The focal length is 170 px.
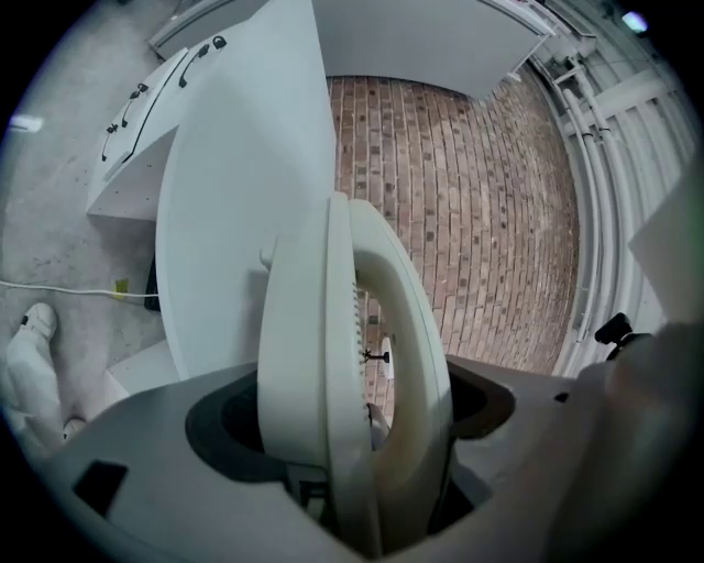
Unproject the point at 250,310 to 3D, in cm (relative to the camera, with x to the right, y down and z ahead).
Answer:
(-9.0, 2.8, 12.9)

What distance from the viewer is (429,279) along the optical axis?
2.166 ft

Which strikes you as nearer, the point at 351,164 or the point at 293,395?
the point at 293,395

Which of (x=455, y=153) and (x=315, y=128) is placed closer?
(x=315, y=128)

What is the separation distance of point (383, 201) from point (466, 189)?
39.5 centimetres

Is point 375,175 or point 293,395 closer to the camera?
point 293,395

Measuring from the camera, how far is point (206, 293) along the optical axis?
0.272 feet

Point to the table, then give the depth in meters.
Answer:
(243,210), 0.114 meters

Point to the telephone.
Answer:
[347,364]

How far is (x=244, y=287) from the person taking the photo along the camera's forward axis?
12.2 centimetres

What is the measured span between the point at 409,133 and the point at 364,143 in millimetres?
212

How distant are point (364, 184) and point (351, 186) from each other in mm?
53

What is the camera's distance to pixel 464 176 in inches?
23.44

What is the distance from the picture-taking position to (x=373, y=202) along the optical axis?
0.62 metres

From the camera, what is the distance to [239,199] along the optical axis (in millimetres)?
108

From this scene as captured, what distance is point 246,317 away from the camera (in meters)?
0.12

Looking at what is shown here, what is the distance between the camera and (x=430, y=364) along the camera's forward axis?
0.229ft

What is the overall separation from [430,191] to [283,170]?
63.5cm

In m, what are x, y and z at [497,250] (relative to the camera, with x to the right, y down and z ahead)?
(0.678, -0.131, 0.637)
